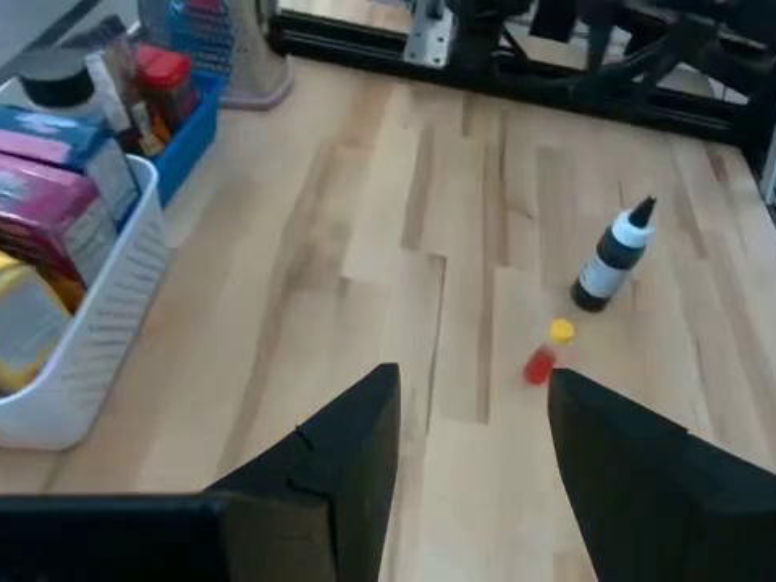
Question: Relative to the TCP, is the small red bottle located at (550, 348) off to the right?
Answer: yes

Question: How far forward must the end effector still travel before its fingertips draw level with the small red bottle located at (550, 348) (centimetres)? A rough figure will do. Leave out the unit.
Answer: 24

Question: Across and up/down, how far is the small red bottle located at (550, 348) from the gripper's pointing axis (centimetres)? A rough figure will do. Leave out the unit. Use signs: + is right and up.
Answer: (8, -11)

